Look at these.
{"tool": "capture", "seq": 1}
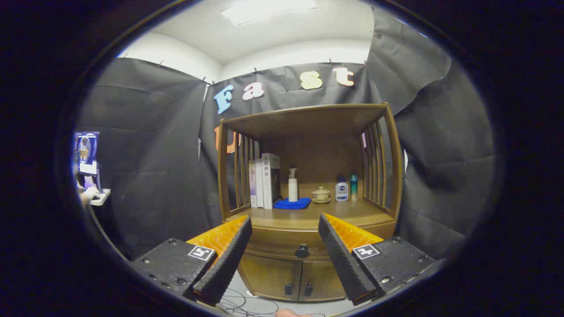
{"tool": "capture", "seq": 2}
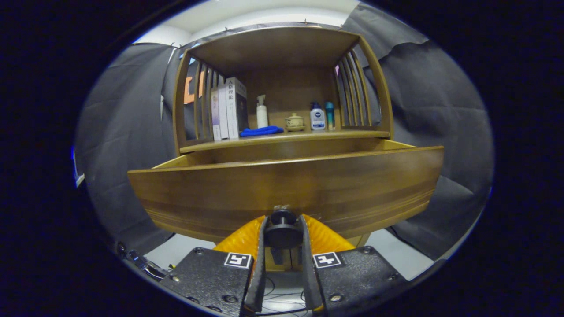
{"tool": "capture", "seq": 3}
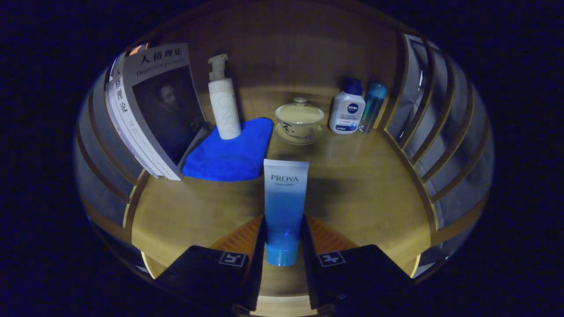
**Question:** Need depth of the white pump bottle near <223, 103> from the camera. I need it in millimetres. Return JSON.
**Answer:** {"result_mm": 190}

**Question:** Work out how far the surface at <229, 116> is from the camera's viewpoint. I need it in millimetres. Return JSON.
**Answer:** {"result_mm": 212}

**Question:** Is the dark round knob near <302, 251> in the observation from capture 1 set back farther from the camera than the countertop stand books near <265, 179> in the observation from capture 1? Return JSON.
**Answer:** {"result": false}

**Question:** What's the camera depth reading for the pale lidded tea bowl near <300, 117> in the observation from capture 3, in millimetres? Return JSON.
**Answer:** {"result_mm": 195}

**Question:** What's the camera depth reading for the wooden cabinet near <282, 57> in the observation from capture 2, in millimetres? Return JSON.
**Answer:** {"result_mm": 415}

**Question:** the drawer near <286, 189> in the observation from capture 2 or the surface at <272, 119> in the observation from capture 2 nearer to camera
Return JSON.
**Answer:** {"result": "drawer near <286, 189> in the observation from capture 2"}

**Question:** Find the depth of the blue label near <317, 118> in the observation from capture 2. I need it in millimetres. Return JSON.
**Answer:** {"result_mm": 554}

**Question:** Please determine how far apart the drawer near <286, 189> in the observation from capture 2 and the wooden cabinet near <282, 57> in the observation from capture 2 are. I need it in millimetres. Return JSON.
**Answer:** {"result_mm": 576}

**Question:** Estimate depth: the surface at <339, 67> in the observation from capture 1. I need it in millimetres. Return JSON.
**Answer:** {"result_mm": 1031}

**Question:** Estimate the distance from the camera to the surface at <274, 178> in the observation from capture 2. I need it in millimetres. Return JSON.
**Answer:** {"result_mm": 136}

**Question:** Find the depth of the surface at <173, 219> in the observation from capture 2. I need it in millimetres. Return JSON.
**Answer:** {"result_mm": 152}

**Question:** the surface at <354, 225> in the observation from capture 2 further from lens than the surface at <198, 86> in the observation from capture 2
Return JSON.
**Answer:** {"result": false}

